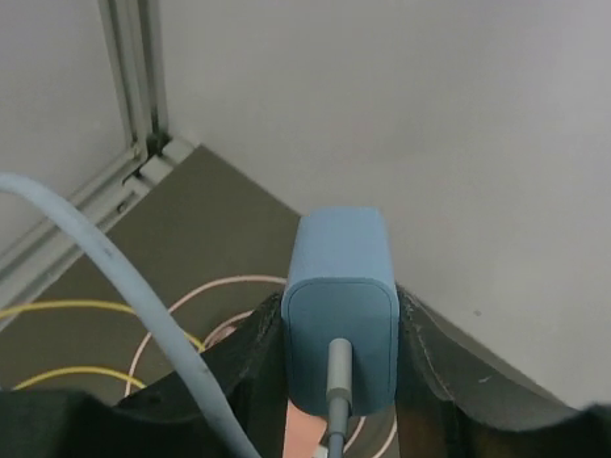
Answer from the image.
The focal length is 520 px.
- How much distance separates the camera from the spot at pixel (55, 297)?
- 40.5cm
- Q: distance between the spot at pixel (264, 372) and the spot at pixel (68, 175)?
- 42.6cm
- Camera distance of the spot at pixel (158, 198)?
- 45.8cm
- At what distance from the camera does the spot at pixel (264, 372) appear?
- 10.1cm
- distance from camera to the spot at pixel (68, 175)?
- 46.9cm
- What is the distance between the camera and the spot at pixel (24, 244)?
- 44.6cm
- What distance is the spot at pixel (70, 276) from the camera at?
- 41.4cm
